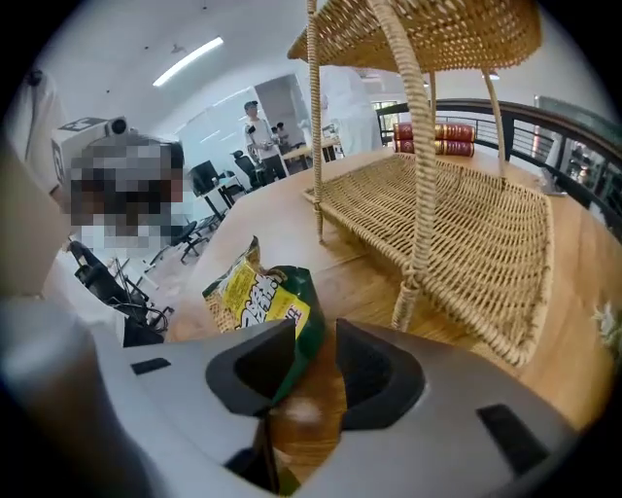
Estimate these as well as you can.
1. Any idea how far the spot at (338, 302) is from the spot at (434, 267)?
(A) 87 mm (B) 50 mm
A
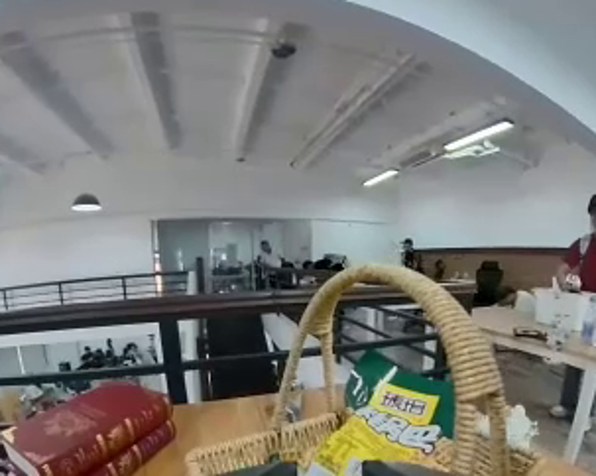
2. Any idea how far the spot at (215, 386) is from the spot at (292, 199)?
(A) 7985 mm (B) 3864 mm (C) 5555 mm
B
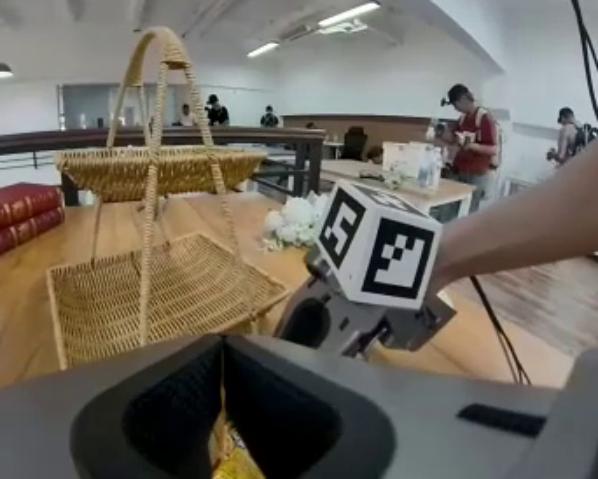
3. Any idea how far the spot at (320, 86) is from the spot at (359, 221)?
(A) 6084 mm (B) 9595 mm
A
